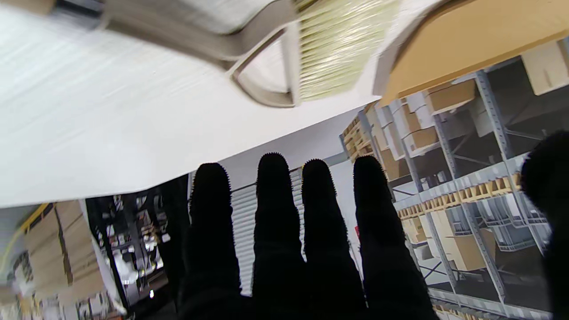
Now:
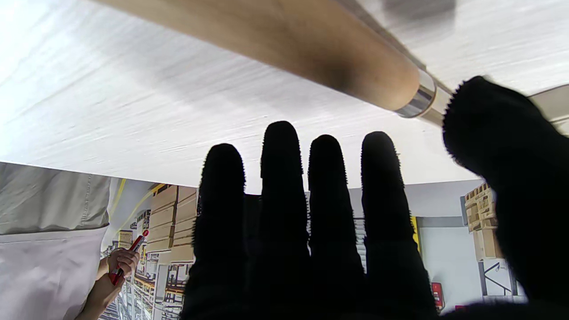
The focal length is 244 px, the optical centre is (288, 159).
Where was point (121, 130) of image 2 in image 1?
out of view
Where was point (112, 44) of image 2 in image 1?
out of view
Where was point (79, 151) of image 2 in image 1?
out of view
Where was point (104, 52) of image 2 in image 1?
out of view
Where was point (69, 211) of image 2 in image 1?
out of view
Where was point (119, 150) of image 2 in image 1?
out of view
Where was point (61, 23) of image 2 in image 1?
out of view
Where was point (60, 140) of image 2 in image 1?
out of view
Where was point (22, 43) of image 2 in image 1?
out of view
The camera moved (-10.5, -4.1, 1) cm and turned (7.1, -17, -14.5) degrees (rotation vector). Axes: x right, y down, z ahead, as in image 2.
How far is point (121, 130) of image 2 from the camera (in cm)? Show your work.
In image 1: out of view, so can't triangulate
Depth by eye ≈ 20.1 cm
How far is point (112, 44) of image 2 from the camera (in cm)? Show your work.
In image 1: out of view, so can't triangulate
Depth by eye ≈ 10.5 cm
